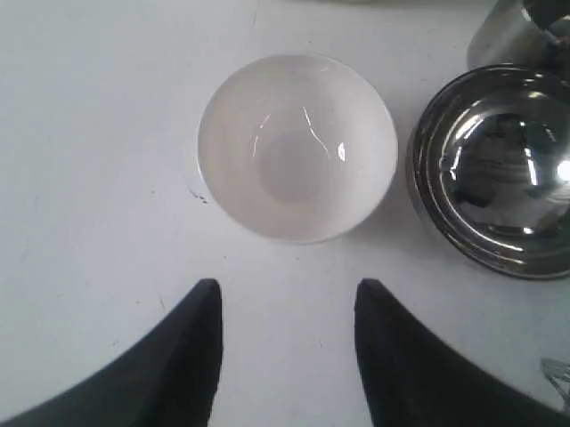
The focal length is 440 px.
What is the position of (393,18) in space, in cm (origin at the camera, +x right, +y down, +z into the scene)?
(8.1, -13.1, 32.8)

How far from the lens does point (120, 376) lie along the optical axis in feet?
0.238

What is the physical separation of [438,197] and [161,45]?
22.1 cm

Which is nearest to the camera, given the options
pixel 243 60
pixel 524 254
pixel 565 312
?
pixel 524 254

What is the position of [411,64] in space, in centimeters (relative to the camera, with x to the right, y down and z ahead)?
(9.3, -9.3, 31.9)

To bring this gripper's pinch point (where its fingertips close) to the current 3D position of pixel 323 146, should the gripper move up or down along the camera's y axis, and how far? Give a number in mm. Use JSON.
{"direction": "up", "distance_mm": 64}

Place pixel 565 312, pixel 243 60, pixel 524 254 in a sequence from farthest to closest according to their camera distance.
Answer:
pixel 243 60
pixel 565 312
pixel 524 254

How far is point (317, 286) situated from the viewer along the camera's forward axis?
27.7cm

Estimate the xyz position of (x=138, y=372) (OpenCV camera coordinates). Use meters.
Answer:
(-0.024, 0.030, 0.074)

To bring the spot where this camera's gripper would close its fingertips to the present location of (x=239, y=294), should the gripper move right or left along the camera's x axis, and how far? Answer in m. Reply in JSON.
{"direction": "left", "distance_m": 0.030}

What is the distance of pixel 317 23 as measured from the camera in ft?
1.074

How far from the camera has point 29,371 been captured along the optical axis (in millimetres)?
264

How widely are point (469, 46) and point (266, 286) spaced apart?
0.226 m

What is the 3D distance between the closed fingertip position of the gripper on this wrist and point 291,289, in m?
0.160

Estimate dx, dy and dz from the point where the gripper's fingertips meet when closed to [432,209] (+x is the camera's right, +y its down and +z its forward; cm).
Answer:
(8.2, -2.3, 12.7)

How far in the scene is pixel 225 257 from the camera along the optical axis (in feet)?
0.924

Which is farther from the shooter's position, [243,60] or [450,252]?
[243,60]

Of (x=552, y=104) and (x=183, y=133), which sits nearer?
(x=552, y=104)

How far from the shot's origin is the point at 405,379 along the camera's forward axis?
7.7 centimetres

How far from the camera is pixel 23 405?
0.848 ft

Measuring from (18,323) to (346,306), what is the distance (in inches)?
7.96

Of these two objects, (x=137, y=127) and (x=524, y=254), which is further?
(x=137, y=127)

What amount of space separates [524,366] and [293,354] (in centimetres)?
13.9

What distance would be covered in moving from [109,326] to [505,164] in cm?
25.7

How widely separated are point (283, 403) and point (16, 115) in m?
0.261

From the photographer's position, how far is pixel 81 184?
0.294 metres

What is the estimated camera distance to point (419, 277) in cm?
27.9
